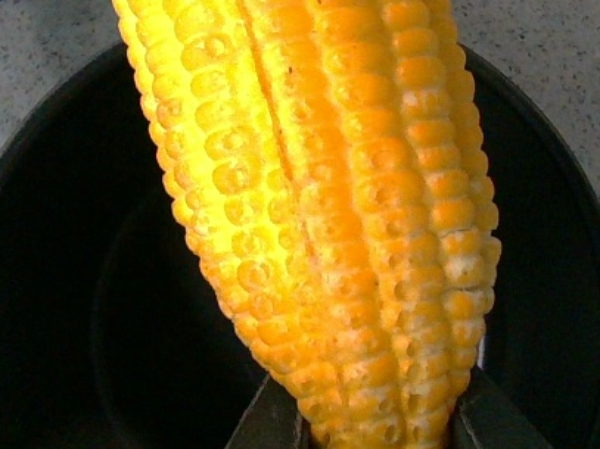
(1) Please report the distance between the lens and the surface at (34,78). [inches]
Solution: 9.9 in.
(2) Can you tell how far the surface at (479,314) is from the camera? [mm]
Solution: 79 mm.
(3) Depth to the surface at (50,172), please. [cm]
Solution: 17.1 cm.
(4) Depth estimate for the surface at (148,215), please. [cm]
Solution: 23.2 cm.
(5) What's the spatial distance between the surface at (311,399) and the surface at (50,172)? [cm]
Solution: 12.5 cm.
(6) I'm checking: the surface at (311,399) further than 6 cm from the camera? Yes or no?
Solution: Yes.
